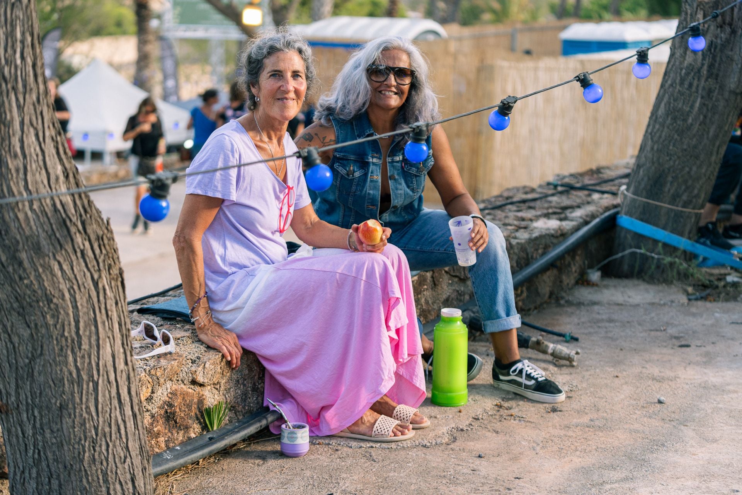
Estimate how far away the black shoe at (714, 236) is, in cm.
562.5
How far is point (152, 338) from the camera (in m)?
2.828
